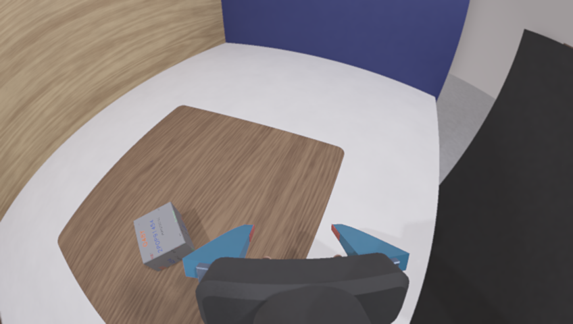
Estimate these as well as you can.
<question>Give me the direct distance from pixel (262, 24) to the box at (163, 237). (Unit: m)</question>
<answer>0.773</answer>
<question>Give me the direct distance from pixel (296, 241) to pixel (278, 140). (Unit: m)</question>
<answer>0.181</answer>
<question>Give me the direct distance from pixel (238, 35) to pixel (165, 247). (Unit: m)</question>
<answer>0.854</answer>
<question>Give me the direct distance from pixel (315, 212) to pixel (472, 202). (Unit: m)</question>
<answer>0.498</answer>
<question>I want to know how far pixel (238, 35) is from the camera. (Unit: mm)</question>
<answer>752</answer>
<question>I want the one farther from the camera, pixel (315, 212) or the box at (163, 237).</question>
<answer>pixel (315, 212)</answer>
